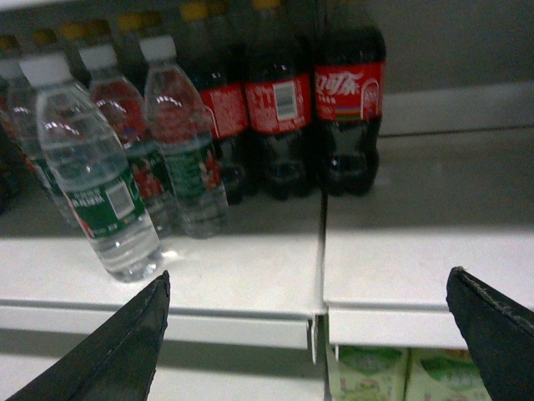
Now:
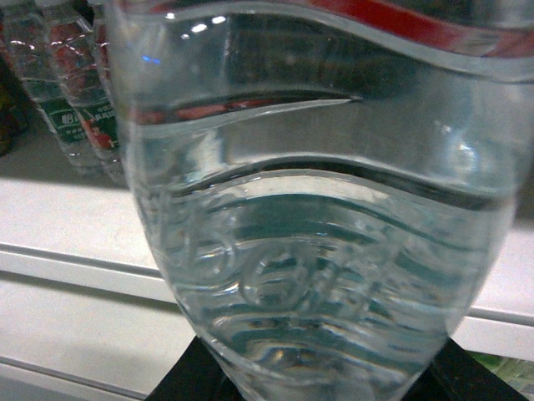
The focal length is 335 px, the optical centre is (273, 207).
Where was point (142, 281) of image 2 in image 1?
hidden
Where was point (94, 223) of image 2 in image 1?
[89, 269]
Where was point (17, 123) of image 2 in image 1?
[10, 187]
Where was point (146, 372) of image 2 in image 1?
out of view
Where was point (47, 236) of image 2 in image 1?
[41, 285]
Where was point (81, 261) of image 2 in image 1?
[76, 305]
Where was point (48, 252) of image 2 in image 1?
[43, 300]
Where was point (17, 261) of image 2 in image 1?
[10, 314]
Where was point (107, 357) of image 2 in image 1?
out of view
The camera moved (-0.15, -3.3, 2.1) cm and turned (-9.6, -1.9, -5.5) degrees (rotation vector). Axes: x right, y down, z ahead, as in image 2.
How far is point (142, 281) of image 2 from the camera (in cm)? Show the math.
Match in image 1: hidden, so can't triangulate
Depth by eye ≈ 32.8 cm
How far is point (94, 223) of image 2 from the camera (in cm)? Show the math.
Match in image 1: (89, 269)
Lens distortion: small
Without the rotation = (89, 269) rotated by (9.6, 1.9, 5.5) degrees = (103, 195)
Disparity in y = 195 - 223 = -28 px
Pixels from centre = 195 - 207 = -12 px
Depth = (focal length · move down - pixels from centre · move ahead) / disparity = (335 · (-3.3) - (-12) · 2.1) / (-28) = (-1105.5 - (-25.2)) / (-28) = -1080.3 / (-28) = 38.6 cm
